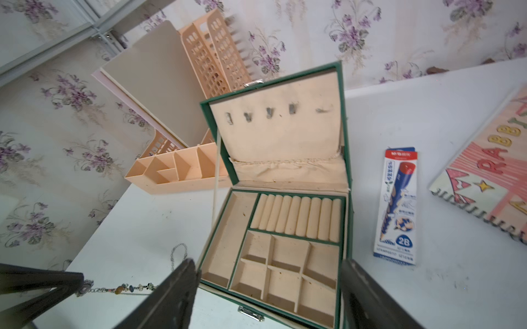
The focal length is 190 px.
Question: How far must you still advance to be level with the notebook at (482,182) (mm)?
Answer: 166

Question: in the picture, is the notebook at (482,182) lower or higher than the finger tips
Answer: higher

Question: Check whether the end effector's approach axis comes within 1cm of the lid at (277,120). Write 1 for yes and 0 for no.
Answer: 0

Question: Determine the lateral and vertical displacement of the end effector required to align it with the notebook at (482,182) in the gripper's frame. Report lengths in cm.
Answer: right by 31.0; down by 5.3

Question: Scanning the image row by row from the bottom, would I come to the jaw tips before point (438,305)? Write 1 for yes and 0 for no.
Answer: 0

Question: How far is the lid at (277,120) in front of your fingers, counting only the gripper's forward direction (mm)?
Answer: 231

